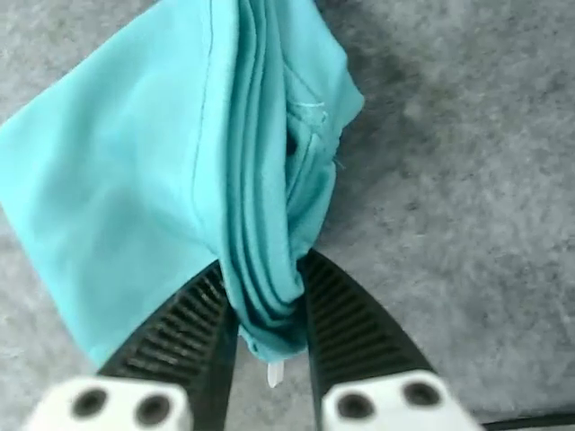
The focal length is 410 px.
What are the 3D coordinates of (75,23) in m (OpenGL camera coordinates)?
(-0.096, 0.086, -0.190)

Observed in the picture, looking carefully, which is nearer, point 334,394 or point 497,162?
point 334,394

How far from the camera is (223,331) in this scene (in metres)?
0.104

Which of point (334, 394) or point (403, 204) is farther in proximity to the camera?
point (403, 204)

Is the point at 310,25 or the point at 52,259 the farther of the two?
the point at 52,259

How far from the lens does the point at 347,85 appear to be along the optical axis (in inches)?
5.33

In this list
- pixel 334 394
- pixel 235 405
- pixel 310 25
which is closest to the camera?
pixel 334 394

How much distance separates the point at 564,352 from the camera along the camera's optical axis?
0.153m

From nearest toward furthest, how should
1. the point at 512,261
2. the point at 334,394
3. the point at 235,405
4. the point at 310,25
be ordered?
the point at 334,394, the point at 310,25, the point at 512,261, the point at 235,405

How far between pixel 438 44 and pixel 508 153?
0.152 ft

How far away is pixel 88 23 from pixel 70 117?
2.17 inches

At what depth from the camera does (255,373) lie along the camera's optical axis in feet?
0.634

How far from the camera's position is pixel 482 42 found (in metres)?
0.142

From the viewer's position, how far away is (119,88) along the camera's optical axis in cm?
15.9

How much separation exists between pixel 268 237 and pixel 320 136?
0.122 feet

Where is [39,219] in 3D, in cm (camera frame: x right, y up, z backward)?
(-9.8, -0.4, -16.5)

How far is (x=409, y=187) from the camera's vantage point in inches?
6.22

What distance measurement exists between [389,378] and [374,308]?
0.080 feet

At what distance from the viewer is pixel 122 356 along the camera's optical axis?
0.293ft

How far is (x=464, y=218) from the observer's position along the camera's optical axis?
0.506 feet

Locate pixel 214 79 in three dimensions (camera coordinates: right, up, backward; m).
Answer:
(-0.020, 0.039, -0.122)

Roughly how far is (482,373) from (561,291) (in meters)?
0.044

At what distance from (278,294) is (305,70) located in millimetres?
71
